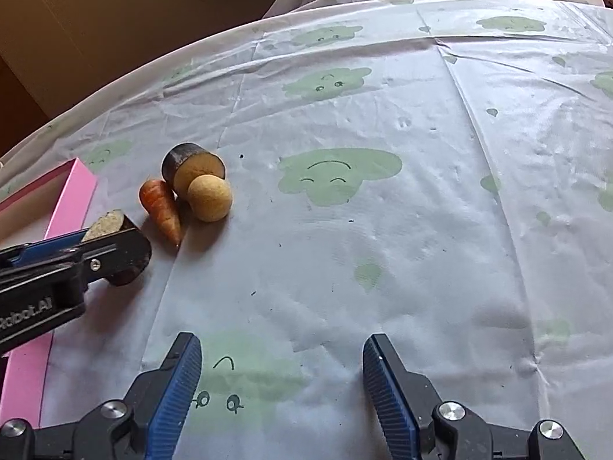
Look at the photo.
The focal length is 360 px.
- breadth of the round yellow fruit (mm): 24
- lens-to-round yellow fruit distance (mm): 184
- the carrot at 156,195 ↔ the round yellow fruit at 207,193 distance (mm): 42
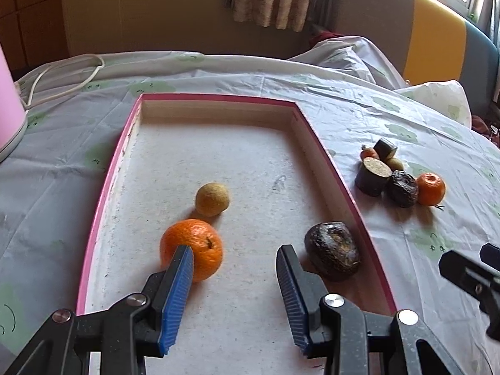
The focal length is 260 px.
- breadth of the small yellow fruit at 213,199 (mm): 25
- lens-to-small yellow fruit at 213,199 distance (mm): 185
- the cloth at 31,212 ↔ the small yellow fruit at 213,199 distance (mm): 171
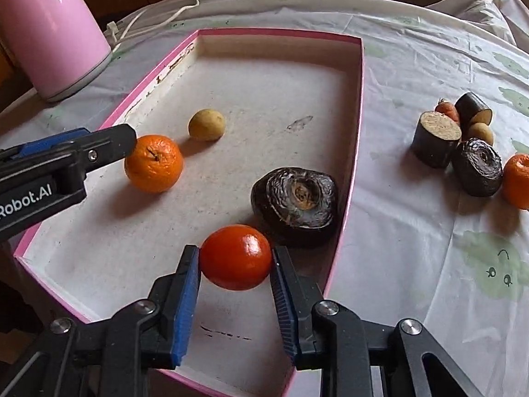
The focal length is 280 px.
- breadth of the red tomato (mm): 30
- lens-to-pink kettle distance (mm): 295
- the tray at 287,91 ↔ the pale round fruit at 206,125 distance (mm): 87
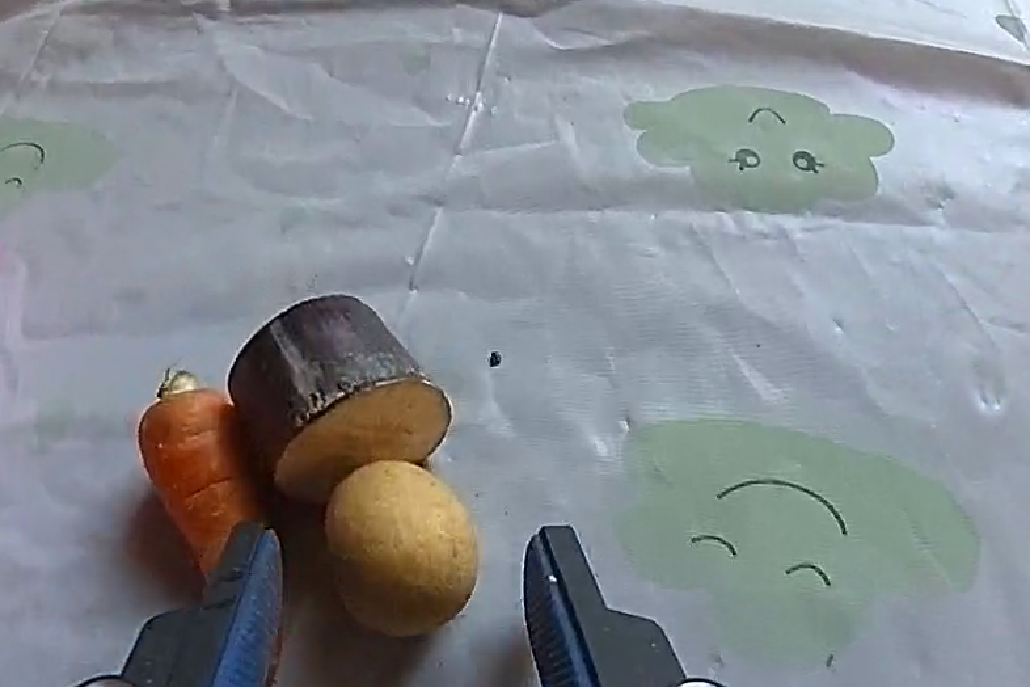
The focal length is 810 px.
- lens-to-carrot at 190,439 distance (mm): 140
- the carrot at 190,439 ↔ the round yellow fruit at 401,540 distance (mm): 45
